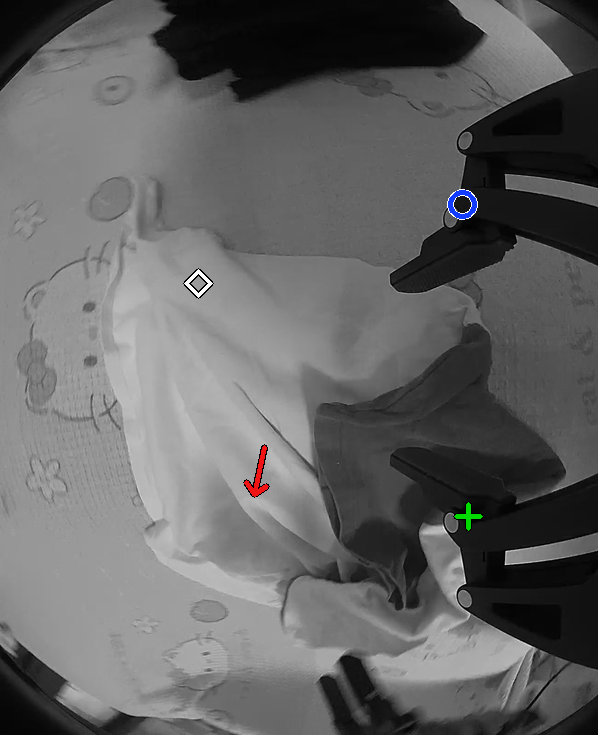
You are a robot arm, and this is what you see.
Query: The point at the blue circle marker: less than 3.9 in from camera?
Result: Yep
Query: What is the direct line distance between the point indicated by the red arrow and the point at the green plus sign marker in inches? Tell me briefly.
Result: I'd say 7.4 in.
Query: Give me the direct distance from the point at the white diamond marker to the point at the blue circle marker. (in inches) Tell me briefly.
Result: The distance is about 8.0 in.
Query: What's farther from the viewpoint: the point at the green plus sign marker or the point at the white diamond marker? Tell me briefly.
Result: I'd go with the point at the white diamond marker.
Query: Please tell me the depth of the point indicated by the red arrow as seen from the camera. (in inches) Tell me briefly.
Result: 8.5 in from the camera.
